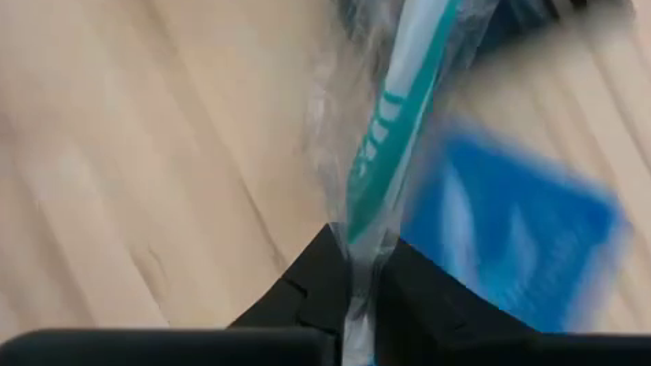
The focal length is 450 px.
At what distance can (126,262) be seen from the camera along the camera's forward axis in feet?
1.01

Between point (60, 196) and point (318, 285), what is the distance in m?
0.30

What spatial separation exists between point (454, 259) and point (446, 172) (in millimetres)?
51

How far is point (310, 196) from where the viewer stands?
0.31m

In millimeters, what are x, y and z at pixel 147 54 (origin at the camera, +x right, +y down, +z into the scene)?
(-125, -91, 307)

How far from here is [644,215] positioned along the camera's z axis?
1.006ft

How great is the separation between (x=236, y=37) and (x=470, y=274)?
8.59 inches

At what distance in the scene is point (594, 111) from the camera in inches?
12.05

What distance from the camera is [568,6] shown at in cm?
27.9

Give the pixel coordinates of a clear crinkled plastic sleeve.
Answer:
(399, 78)

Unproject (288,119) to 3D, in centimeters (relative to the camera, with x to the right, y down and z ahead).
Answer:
(-2.6, -4.4, 30.8)

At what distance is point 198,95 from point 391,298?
10.29 inches

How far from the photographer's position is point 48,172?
0.31 m

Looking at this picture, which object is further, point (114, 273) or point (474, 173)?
point (114, 273)

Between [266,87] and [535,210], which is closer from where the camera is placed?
[535,210]

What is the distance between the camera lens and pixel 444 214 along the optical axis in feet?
0.85

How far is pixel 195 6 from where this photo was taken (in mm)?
307

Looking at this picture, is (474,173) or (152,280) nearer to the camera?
(474,173)
